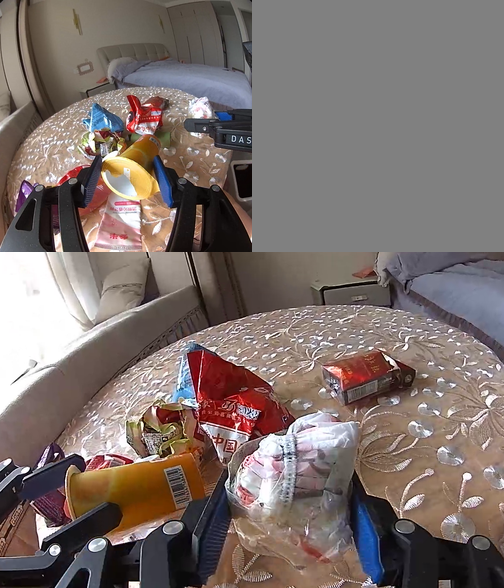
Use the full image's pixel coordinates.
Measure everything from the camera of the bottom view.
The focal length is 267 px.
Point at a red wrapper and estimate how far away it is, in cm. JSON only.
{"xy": [228, 405], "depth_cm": 17.4}
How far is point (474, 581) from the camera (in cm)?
4.7
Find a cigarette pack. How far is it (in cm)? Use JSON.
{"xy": [368, 379], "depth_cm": 25.5}
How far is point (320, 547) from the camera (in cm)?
8.7
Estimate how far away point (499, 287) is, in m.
0.84
